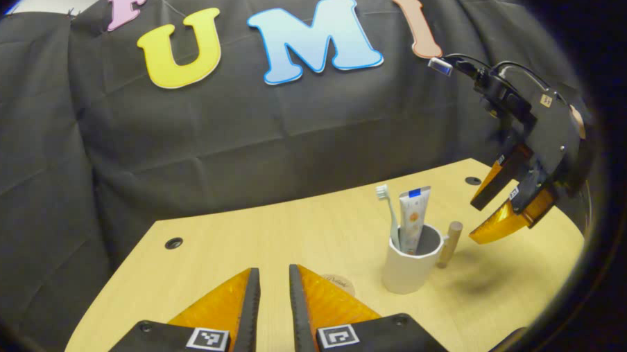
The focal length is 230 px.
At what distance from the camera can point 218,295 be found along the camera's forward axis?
9.3 cm

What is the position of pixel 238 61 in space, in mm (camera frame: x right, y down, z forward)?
(-223, -425, 598)

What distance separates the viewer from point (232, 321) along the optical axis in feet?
0.236

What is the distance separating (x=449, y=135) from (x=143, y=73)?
3.943 ft

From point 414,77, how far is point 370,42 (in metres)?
0.213

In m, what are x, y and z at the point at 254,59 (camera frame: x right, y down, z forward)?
(-0.171, -0.431, 0.606)

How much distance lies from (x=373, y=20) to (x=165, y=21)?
2.479 feet

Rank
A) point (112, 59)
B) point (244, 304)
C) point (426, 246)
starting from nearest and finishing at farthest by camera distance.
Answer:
point (244, 304) < point (426, 246) < point (112, 59)

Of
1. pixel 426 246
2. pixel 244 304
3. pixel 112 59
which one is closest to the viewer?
pixel 244 304

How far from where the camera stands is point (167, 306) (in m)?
0.285

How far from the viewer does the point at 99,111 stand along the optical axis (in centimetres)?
50.7

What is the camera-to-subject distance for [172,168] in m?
0.655

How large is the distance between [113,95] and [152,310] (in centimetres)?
81.1

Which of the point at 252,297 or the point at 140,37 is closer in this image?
the point at 252,297

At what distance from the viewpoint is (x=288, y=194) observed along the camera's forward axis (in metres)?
0.779

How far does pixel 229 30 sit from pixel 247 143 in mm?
458

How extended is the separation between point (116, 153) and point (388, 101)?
3.312 feet

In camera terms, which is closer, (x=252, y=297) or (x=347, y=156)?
(x=252, y=297)

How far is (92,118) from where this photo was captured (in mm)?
505

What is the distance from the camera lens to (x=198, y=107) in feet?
2.015

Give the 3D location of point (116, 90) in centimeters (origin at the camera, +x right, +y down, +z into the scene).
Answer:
(-69.2, -36.6, 50.6)

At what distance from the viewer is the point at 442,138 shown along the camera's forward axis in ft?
2.590

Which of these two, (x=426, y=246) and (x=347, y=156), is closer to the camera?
(x=426, y=246)
